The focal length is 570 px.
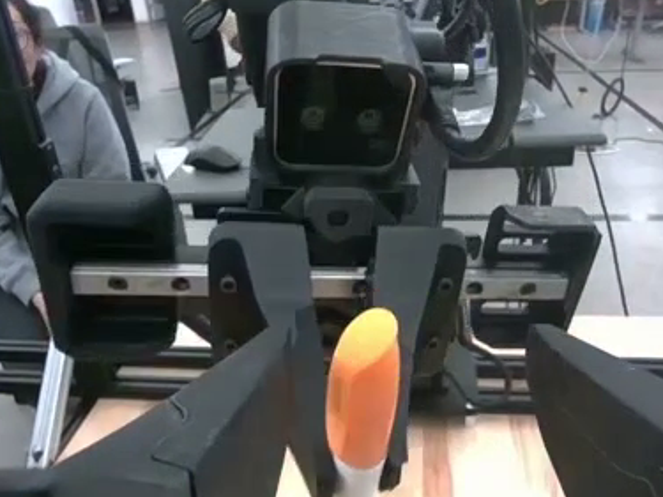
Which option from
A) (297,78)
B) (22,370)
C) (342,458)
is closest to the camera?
(342,458)

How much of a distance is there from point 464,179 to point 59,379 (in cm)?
294.9

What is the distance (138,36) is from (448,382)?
5.101 meters

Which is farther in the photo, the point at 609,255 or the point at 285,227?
the point at 609,255

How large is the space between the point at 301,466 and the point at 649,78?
5.445 meters

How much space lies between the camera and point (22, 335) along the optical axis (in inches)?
50.11

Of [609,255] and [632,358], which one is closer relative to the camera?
[632,358]

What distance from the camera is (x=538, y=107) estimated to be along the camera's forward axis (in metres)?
1.075

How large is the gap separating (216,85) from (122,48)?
937mm

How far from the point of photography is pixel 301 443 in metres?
0.140

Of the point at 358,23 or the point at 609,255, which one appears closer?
the point at 358,23

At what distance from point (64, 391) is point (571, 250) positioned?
55.5 cm

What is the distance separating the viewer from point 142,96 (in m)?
4.685

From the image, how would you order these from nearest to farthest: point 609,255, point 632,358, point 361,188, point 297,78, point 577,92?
1. point 297,78
2. point 361,188
3. point 632,358
4. point 609,255
5. point 577,92

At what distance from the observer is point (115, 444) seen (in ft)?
0.211

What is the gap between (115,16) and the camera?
16.848ft

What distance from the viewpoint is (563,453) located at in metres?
0.089

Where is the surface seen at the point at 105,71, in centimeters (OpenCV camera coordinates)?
(-61.3, -48.0, 157.2)

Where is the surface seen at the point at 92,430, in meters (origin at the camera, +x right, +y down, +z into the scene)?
(-0.251, 0.192, 0.613)

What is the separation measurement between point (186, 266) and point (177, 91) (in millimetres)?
4822

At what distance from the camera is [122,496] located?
0.046 m

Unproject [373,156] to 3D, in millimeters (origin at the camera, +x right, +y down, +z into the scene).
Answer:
(15, -32, 202)

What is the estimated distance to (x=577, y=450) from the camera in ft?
0.278
